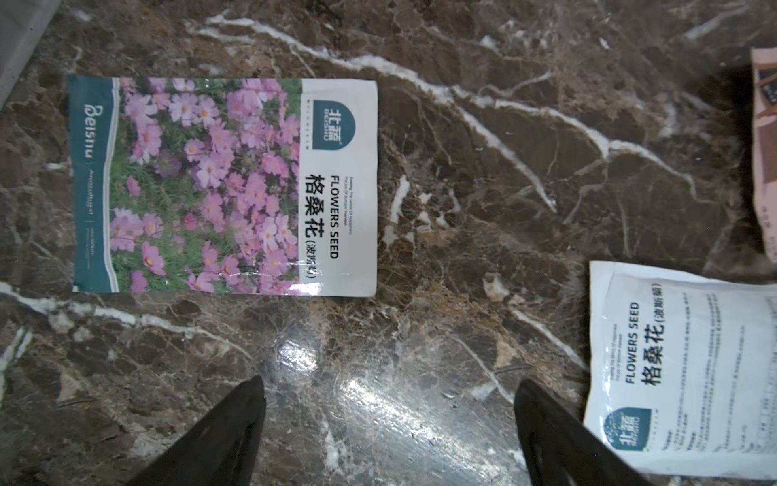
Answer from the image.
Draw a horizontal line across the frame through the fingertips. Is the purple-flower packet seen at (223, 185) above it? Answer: yes
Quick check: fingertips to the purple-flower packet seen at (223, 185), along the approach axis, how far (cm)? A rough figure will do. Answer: approx. 9 centimetres
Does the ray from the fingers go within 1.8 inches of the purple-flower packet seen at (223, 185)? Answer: no
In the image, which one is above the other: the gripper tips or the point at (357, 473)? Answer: the gripper tips
